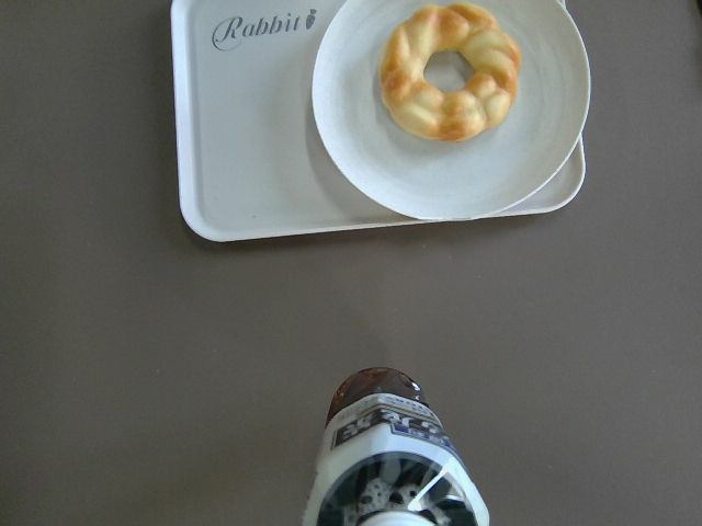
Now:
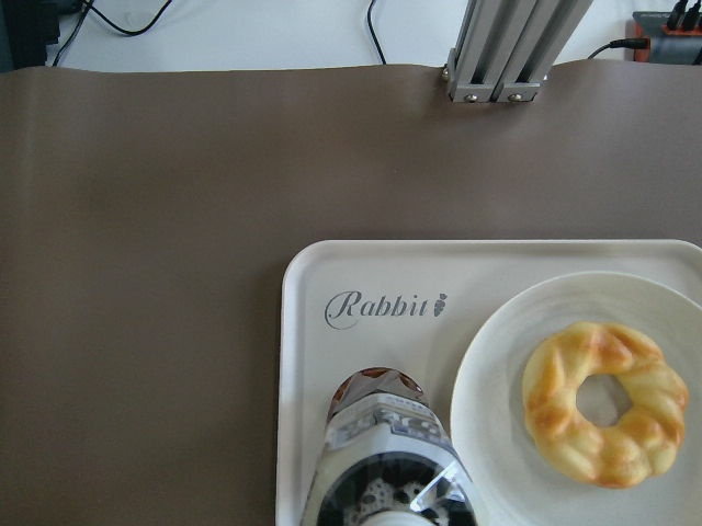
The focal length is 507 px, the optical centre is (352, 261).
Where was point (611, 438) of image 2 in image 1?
[452, 95]
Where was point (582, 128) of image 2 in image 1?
out of view
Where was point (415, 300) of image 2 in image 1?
[289, 18]
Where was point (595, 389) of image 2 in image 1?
[447, 70]
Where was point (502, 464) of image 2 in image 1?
[369, 141]
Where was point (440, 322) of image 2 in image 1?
[312, 34]
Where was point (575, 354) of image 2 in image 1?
[415, 25]
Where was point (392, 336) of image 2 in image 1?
[271, 51]
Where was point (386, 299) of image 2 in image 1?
[264, 20]
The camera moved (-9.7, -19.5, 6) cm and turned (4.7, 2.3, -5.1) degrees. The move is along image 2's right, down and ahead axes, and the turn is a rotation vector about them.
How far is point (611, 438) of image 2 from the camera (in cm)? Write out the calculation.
Match in image 1: (452, 95)
Lens distortion: small
Without the rotation = (452, 95) rotated by (-4.7, -2.3, 5.1) degrees = (441, 149)
Parallax in y = 149 − 438 = -289 px
Pixels from centre = 149 − 261 = -112 px
Depth = (focal length × move down − pixels from centre × move ahead) / parallax = (507 × (-19.5) − (-112) × 6) / (-289) = (-9886.5 − (-672)) / (-289) = -9214.5 / (-289) = 31.9 cm
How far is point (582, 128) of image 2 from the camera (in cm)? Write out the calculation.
Match in image 1: out of view, so can't triangulate
Estimated depth ≈ 37.8 cm
